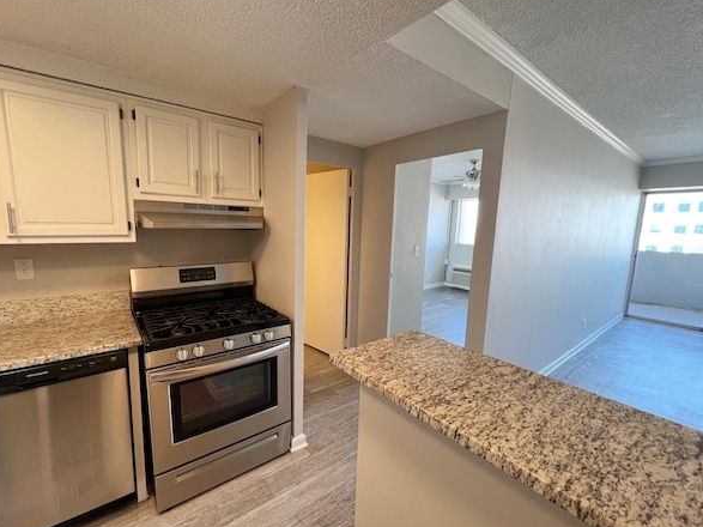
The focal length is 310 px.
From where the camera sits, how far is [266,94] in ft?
6.66

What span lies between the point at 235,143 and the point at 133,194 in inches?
29.0

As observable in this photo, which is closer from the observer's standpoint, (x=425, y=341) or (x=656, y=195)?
(x=425, y=341)

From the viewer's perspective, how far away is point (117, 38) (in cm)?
144

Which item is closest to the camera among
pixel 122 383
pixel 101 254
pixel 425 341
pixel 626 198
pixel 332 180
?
pixel 425 341

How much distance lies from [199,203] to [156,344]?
0.97 m

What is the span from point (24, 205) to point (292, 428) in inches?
80.0

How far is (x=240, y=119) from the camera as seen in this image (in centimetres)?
218

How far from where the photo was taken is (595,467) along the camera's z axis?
60 cm

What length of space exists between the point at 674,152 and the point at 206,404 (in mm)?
6889

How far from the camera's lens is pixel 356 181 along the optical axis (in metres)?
3.46

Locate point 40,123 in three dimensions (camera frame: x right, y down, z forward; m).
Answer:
(-1.60, -0.72, 1.53)

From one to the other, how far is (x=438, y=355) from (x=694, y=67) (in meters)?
2.96

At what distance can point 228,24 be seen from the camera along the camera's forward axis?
133 centimetres

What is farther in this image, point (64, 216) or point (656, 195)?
point (656, 195)

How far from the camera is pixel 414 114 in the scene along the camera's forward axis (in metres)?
2.42

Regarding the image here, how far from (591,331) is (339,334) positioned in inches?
147

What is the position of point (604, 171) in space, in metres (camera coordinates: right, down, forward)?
(3.16, -1.14, 4.05)

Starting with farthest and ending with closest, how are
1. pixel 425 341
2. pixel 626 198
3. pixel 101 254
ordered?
1. pixel 626 198
2. pixel 101 254
3. pixel 425 341

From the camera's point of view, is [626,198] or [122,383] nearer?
[122,383]

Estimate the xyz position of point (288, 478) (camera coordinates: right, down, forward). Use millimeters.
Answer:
(-408, 1364, 1906)

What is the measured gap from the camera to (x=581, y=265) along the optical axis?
3.86 metres

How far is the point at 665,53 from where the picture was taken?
2134 mm
